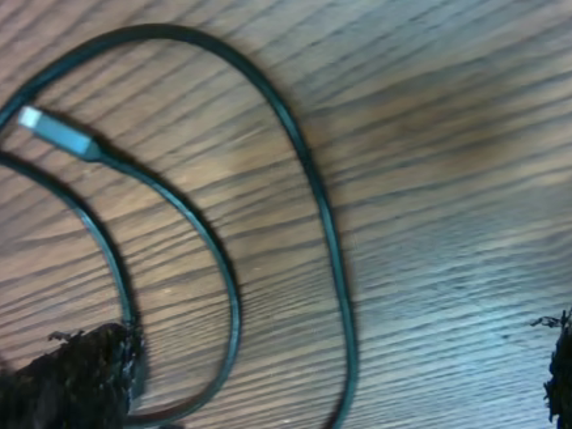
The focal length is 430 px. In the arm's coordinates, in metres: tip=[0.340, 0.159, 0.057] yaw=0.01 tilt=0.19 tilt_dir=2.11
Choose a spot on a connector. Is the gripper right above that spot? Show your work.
Connector: at (67, 136)
Where the gripper would land: (367, 241)
Gap right in the image ~ -0.112 m
Gap up in the image ~ 0.037 m
Image right, in the arm's axes = (cos(yaw), sin(yaw)) = (cos(0.01), sin(0.01)) = (1.000, 0.010)
Image up, in the arm's axes = (-sin(yaw), cos(yaw)) = (-0.010, 1.000)
Move = gap right * image right + gap up * image up = -0.112 * (1.000, 0.010) + 0.037 * (-0.010, 1.000) = (-0.112, 0.036) m
New position = tip + move = (0.340, 0.159) + (-0.112, 0.036) = (0.228, 0.195) m
Length of the move = sqrt((-0.112)**2 + 0.036**2) = 0.118 m
Lined up (within 0.02 m)? 0.118 >= 0.02, so no
